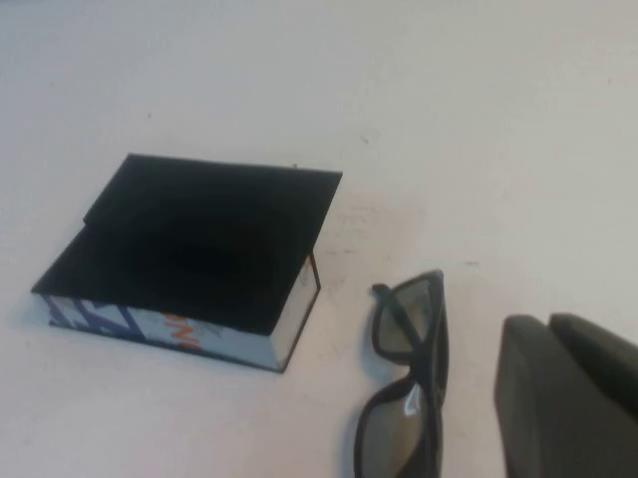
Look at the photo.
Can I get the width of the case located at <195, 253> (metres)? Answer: Approx. 0.161 m.
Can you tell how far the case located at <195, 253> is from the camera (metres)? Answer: Approx. 0.364 m.
